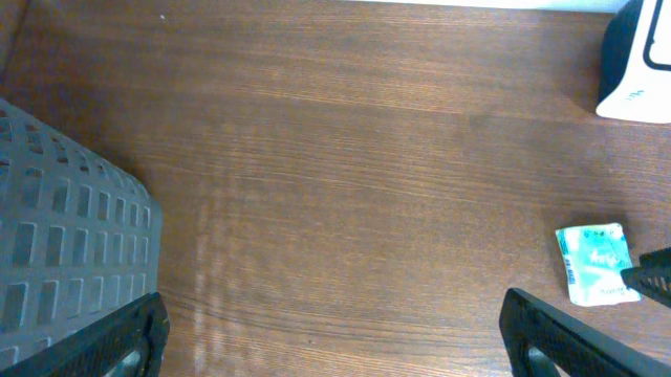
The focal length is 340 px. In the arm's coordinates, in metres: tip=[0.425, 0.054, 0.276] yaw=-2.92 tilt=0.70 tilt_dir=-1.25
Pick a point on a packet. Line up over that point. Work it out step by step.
Packet: at (592, 244)
Spot straight below the gripper: (357, 282)
Gap right in the image ≈ 0.233 m
Gap up in the image ≈ 0.038 m
Image right, in the arm's axes = (cos(yaw), sin(yaw)) = (cos(-2.92), sin(-2.92)) = (-0.976, -0.220)
Image up, in the arm's axes = (-sin(yaw), cos(yaw)) = (0.220, -0.976)
Move = gap right × image right + gap up × image up = 0.233 × (-0.976, -0.220) + 0.038 × (0.220, -0.976) = (-0.219, -0.088) m
Target = tip + move = (0.425, 0.054) + (-0.219, -0.088) = (0.206, -0.034) m
Length of the move = √((-0.219)² + (-0.088)²) = 0.236 m
Lined up before moving (within 0.02 m)? 0.236 ≥ 0.02, so no
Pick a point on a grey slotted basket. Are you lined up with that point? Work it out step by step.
Grey slotted basket: at (80, 213)
Spot straight below the gripper: (357, 282)
Gap right in the image ≈ -0.208 m
Gap up in the image ≈ 0.053 m
Image right, in the arm's axes = (cos(yaw), sin(yaw)) = (cos(-2.92), sin(-2.92)) = (-0.976, -0.220)
Image up, in the arm's axes = (-sin(yaw), cos(yaw)) = (0.220, -0.976)
Move = gap right × image right + gap up × image up = -0.208 × (-0.976, -0.220) + 0.053 × (0.220, -0.976) = (0.215, -0.006) m
Target = tip + move = (0.425, 0.054) + (0.215, -0.006) = (0.640, 0.048) m
Length of the move = √(0.215² + (-0.006)²) = 0.215 m
Lined up (within 0.02 m)? 0.215 ≥ 0.02, so no
